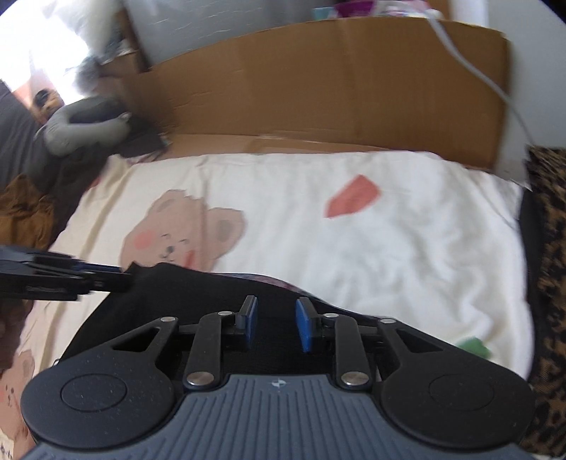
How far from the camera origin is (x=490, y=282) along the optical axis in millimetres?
192

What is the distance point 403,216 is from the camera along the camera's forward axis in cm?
27.0

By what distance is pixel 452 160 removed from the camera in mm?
321

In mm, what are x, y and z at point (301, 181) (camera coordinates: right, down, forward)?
(29, -77, 341)

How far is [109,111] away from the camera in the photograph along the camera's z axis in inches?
24.20

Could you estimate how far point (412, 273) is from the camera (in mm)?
225

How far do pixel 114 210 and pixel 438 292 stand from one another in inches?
20.35

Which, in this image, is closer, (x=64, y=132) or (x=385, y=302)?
(x=385, y=302)

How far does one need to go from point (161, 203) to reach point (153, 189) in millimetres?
63

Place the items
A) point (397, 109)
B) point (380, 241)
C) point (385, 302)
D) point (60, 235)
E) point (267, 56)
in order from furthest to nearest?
1. point (60, 235)
2. point (267, 56)
3. point (397, 109)
4. point (380, 241)
5. point (385, 302)

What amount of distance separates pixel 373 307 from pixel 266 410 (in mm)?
192

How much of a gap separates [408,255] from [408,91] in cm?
23.1

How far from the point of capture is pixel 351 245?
26.2cm

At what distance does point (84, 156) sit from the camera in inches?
18.40

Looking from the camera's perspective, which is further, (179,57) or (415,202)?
(179,57)

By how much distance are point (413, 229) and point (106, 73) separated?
0.86 metres

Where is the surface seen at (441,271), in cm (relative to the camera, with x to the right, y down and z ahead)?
(15.4, 3.0, 21.6)

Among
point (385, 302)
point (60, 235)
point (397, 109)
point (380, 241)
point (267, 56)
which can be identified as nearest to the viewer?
point (385, 302)

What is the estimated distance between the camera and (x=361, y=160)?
34.7 cm

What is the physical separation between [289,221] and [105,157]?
494 mm

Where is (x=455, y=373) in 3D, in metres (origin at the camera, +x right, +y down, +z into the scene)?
(0.045, 0.034, 0.050)

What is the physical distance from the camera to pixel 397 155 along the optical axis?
0.33 metres
